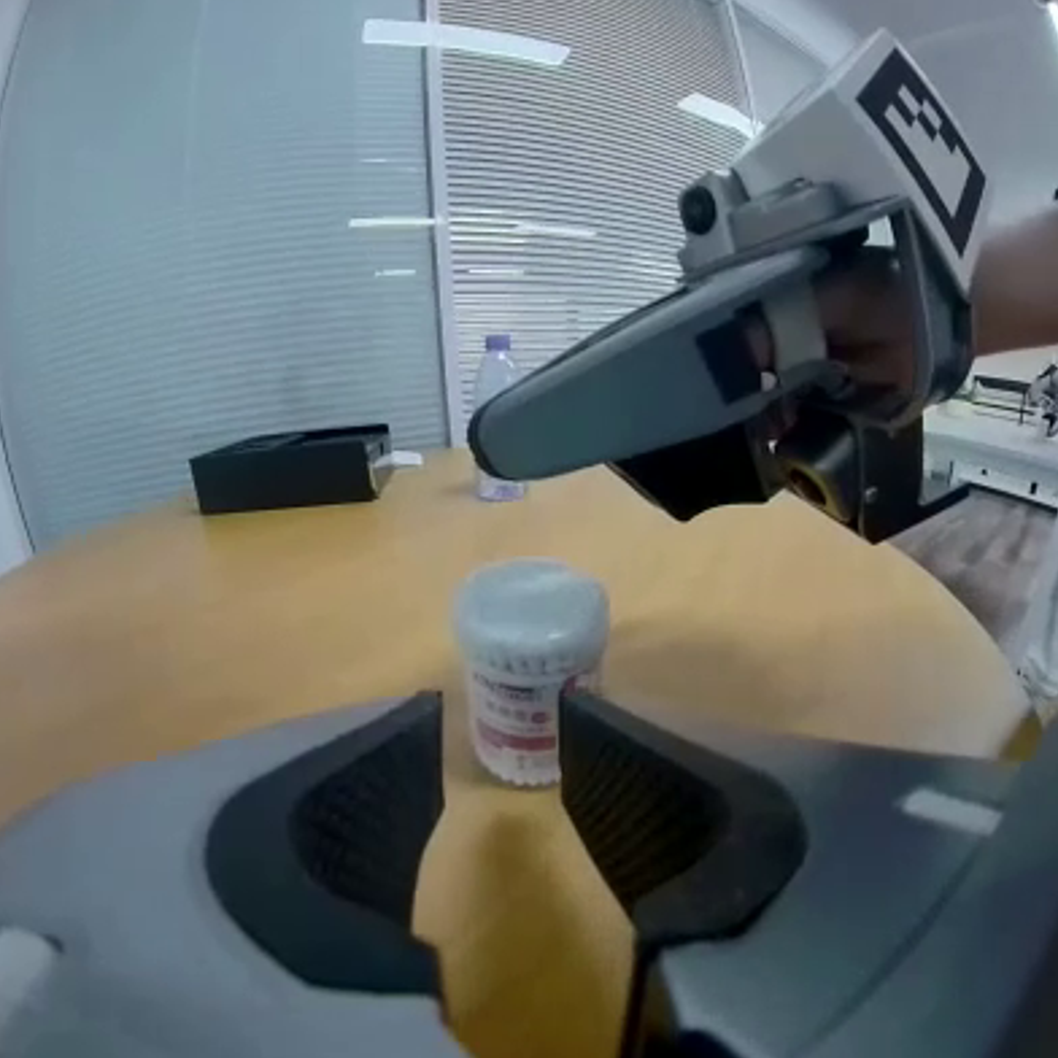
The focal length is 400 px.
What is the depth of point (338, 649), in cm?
22.6
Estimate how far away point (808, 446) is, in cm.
11.8
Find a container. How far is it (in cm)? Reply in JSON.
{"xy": [527, 667], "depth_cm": 12.1}
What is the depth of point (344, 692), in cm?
19.2
